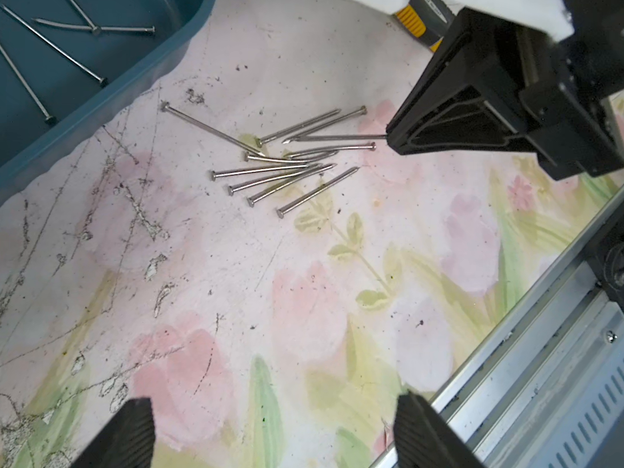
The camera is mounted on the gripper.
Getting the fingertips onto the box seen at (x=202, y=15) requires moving 3.8 cm to the left, 7.8 cm up and 16.5 cm forward.
